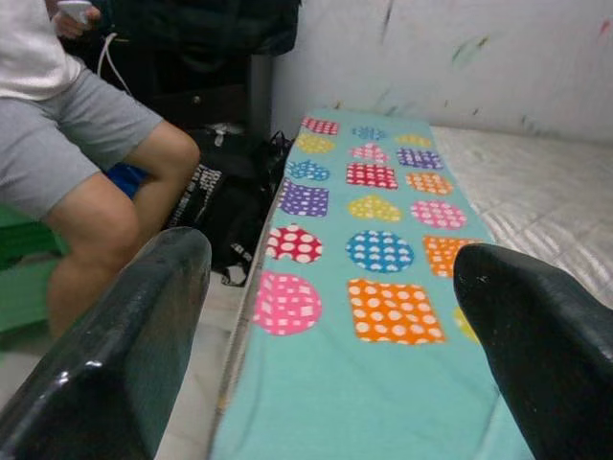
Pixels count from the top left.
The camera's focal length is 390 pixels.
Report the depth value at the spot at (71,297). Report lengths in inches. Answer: 28.3 in.
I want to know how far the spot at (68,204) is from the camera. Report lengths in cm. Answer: 66.0 cm.
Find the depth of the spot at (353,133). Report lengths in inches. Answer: 49.2 in.
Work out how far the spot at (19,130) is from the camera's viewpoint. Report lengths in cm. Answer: 66.0 cm.
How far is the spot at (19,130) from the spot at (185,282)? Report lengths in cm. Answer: 76.0 cm.
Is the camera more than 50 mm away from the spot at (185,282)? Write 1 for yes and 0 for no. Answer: 1
